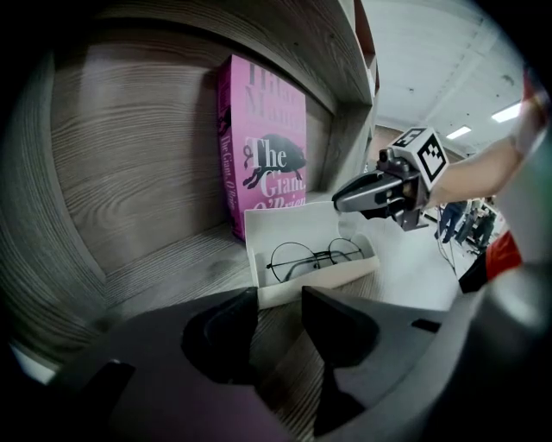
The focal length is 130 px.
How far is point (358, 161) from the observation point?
38.0 centimetres

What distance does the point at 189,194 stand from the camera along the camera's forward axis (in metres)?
0.153

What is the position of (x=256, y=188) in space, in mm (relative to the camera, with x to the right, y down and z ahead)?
(-28, -44, 173)

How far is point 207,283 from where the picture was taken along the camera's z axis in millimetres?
115

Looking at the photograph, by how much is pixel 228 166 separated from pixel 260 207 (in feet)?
0.237

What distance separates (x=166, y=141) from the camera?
106mm

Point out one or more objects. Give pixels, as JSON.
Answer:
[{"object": "case", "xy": [297, 280]}]

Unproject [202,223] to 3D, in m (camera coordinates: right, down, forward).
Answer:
(-0.115, 0.003, 0.183)

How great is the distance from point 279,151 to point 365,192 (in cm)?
13.8

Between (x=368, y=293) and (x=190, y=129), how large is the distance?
29.4 cm

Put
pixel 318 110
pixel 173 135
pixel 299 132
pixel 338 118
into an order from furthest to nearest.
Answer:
pixel 338 118
pixel 318 110
pixel 299 132
pixel 173 135

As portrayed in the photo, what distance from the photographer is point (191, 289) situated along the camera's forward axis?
10.6 centimetres

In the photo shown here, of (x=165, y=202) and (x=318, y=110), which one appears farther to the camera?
(x=318, y=110)

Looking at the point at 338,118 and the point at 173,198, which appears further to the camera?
the point at 338,118

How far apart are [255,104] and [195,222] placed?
183 millimetres

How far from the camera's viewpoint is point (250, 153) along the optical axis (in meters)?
0.150

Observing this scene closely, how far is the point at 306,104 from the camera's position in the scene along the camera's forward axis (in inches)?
9.96

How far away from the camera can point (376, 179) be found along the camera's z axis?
18.0 cm
